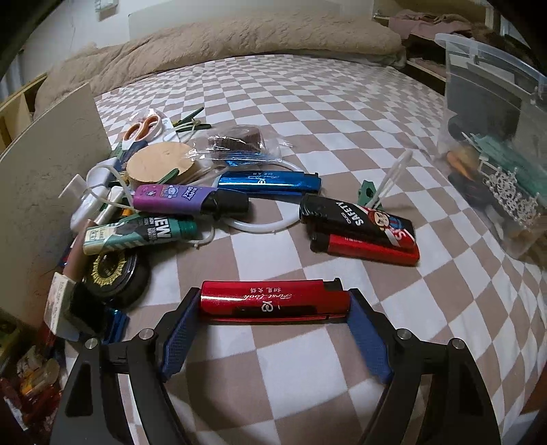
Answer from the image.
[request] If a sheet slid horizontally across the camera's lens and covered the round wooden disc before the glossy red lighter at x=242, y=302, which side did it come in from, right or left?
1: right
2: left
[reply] 2
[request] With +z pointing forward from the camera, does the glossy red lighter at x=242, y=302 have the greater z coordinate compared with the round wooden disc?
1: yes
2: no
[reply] 2
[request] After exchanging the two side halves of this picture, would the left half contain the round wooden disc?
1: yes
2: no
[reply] 2
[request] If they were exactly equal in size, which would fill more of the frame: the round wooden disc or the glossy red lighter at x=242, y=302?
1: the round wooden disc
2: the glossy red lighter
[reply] 2
